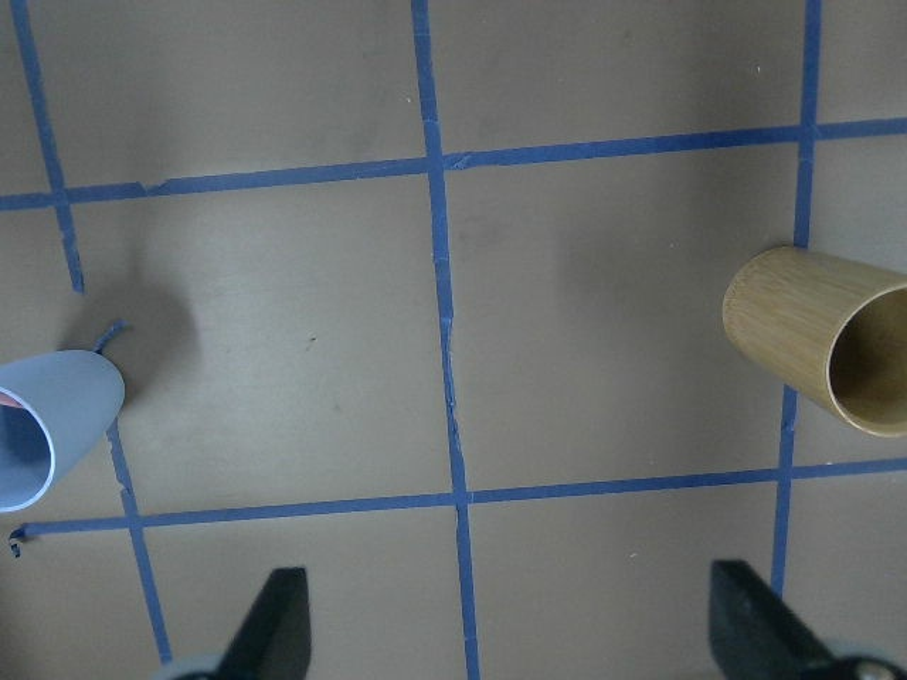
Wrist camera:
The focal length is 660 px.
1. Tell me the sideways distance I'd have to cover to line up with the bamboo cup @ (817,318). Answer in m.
Approximately 0.172 meters to the right.
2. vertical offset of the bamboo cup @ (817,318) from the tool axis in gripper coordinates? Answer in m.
Go 0.049 meters up.
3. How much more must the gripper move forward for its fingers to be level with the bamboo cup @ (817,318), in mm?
Approx. 184 millimeters.
